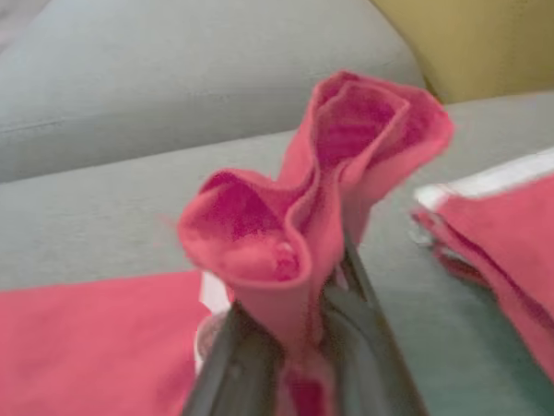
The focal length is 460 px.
Query: Let me know the depth of point column 3, row 191. (Unit: cm)
Result: 33
Query: How far into the scene is point column 462, row 388, counting from the camera (cm)?
Result: 17
Query: How far apart are point column 205, row 152 and point column 58, row 312 in real space, point to point (cm)?
Result: 17
Query: what is distance of point column 500, row 31 to the camera
(Unit: cm)
Result: 44
Query: Where along the depth axis is point column 205, row 152, counting from the camera (cm)?
Result: 34
Query: please estimate depth for point column 142, row 148
(Unit: cm)
Result: 49
